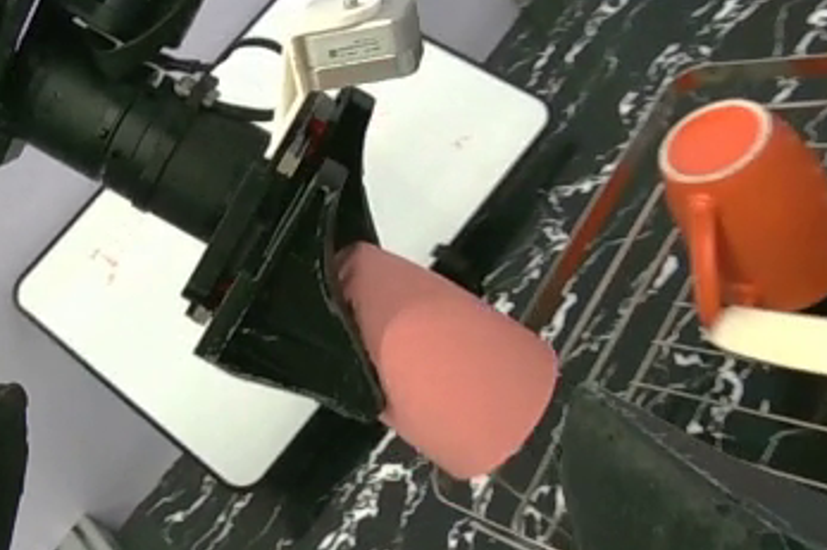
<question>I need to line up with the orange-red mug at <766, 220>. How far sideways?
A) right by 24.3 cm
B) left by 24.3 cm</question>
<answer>A</answer>
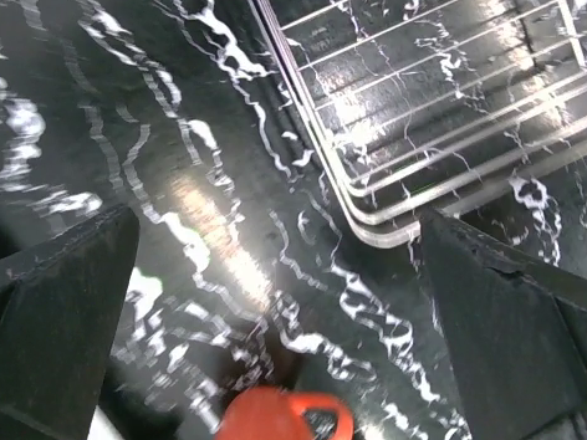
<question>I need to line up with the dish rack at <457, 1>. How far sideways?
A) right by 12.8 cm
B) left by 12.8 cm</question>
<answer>A</answer>
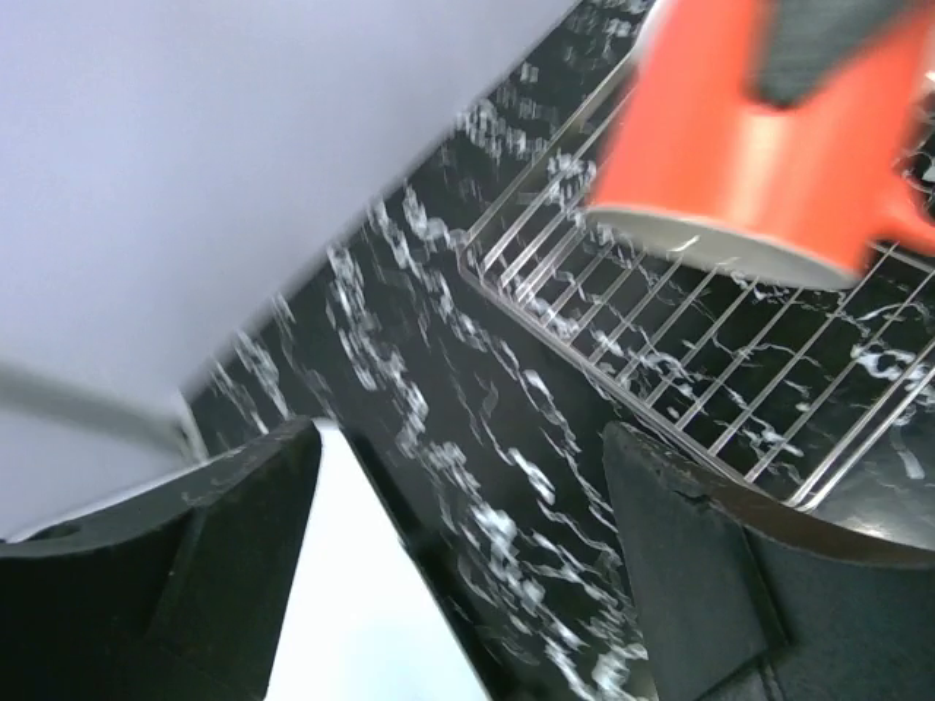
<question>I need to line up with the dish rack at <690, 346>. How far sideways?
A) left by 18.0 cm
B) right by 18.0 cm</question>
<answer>B</answer>
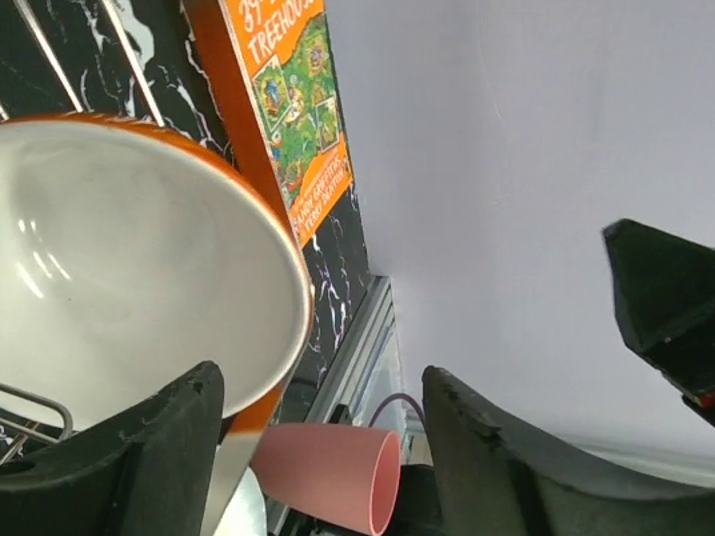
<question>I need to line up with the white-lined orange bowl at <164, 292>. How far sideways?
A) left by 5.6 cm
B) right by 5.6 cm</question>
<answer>A</answer>
